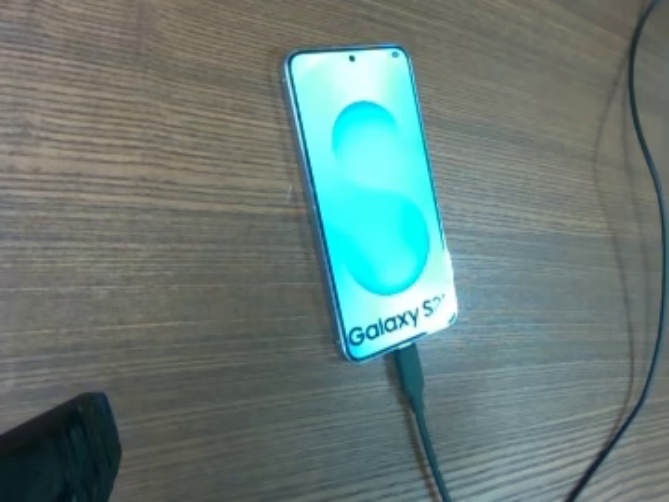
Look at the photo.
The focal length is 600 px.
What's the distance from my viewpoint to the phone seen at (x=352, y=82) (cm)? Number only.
28.4
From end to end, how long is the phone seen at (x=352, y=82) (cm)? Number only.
14.5
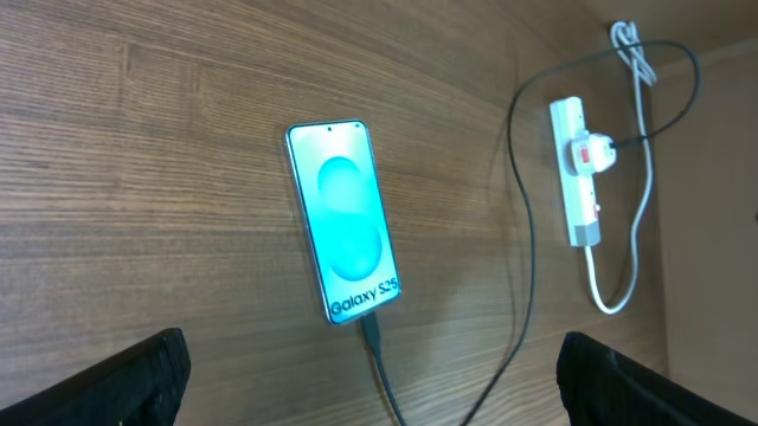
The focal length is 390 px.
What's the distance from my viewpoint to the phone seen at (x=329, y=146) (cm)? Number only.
28.0
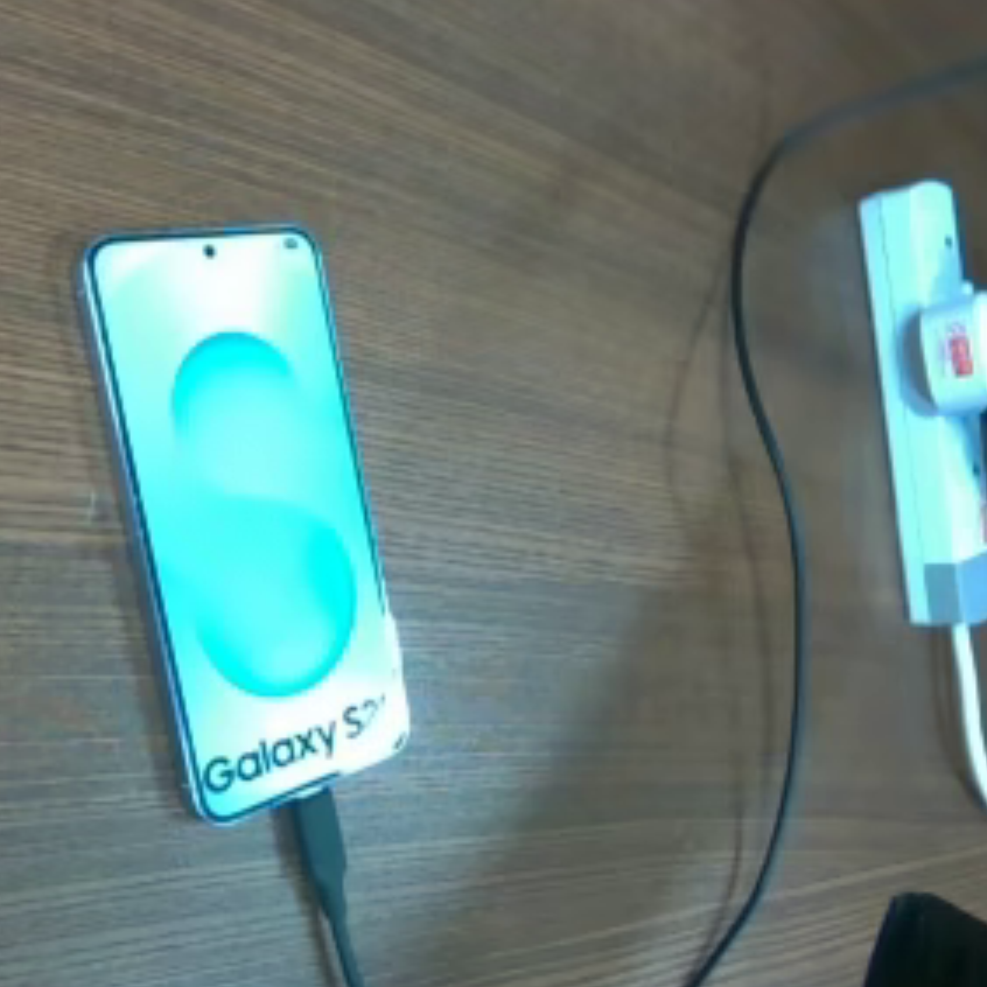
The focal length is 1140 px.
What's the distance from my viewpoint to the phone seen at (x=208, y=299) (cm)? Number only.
28.3
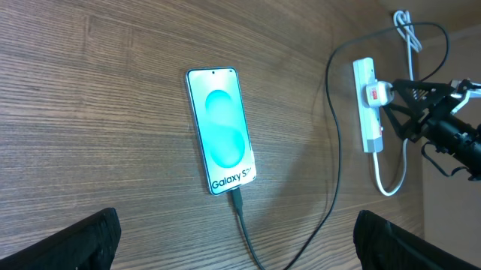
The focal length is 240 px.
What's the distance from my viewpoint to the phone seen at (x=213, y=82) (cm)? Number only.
28.3
